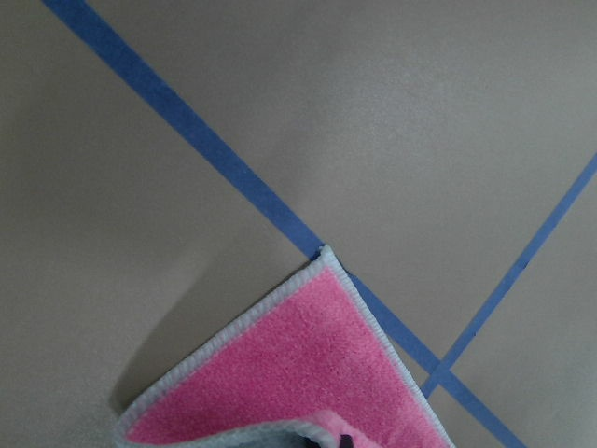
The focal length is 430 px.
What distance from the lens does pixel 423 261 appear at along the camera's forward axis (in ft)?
0.754

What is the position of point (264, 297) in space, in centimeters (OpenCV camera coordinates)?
(-1.5, 3.2, 19.6)

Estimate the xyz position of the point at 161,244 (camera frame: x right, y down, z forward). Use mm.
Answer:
(-55, 7, 173)

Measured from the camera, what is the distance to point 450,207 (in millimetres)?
230

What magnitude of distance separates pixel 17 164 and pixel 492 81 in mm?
218

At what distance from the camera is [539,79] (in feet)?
0.778

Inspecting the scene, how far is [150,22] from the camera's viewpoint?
156 millimetres

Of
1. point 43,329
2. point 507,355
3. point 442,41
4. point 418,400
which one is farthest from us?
point 507,355

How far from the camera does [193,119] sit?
0.553ft

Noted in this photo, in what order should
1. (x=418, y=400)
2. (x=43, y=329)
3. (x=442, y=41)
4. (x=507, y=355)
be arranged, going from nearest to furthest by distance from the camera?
(x=43, y=329) < (x=442, y=41) < (x=418, y=400) < (x=507, y=355)

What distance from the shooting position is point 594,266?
0.291m

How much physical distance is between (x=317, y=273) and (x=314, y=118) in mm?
71

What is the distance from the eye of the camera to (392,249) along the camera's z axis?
0.722ft

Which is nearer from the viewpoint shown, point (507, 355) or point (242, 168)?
point (242, 168)

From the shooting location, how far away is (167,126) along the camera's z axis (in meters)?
0.166

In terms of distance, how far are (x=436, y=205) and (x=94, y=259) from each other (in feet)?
0.534

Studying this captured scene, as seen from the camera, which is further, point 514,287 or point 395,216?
point 514,287

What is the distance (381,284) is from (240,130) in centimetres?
10.5

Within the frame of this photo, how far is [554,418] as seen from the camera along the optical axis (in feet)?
1.008

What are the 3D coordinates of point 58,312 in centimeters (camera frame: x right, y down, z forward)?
(-9.1, 3.3, 16.3)

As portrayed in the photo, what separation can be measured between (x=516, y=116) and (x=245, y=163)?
0.508ft

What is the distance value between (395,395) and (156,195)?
16.4 centimetres

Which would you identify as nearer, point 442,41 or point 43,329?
point 43,329
